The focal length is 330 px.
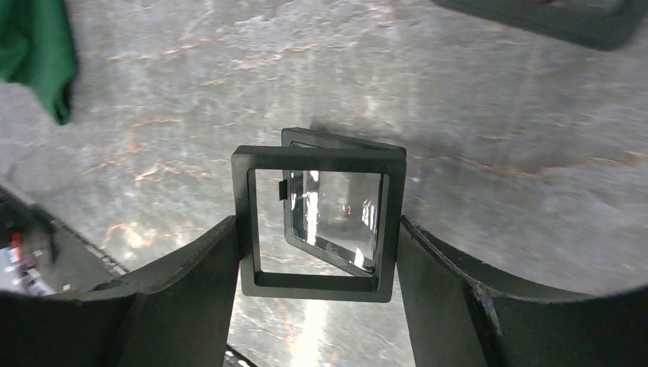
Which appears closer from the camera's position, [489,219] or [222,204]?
[489,219]

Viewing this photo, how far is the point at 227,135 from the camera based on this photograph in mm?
223

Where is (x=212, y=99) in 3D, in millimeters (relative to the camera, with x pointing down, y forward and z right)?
(-57, 222, -74)

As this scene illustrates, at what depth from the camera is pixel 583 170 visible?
133mm

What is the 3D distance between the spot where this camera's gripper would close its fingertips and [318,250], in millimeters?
40

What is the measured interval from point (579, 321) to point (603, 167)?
0.384 ft

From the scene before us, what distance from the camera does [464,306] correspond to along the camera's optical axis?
0.073 metres

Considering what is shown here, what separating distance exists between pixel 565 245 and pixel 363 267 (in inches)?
3.51

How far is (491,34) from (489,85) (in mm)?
21

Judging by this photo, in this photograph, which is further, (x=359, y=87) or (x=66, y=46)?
(x=66, y=46)

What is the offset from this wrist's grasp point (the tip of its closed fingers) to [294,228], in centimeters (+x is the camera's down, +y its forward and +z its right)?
(0.9, 4.2, -1.4)

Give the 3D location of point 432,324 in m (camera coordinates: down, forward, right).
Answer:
(0.040, 0.094, 0.032)

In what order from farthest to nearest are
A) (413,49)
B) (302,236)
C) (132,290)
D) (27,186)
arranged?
(27,186), (302,236), (413,49), (132,290)

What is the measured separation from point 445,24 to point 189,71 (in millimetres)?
166

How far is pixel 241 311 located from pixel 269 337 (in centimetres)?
3.0

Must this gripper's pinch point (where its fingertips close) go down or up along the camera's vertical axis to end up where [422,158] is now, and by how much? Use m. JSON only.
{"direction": "up", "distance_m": 0.030}

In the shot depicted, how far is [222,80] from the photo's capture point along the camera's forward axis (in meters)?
0.214

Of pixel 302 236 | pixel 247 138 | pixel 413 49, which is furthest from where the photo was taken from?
pixel 247 138

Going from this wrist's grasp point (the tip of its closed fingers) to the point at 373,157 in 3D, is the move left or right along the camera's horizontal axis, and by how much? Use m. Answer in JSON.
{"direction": "right", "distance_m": 0.021}

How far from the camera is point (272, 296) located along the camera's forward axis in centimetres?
15.2

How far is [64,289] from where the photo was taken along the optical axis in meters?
0.408

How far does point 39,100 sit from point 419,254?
38.2cm

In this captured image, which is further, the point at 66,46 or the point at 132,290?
the point at 66,46

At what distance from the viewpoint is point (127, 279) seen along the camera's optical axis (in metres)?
0.080

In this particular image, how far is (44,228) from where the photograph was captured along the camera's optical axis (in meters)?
0.393

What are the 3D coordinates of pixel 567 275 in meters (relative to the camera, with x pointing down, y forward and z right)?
(0.040, 0.145, 0.108)

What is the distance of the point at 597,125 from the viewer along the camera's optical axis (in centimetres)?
12.8
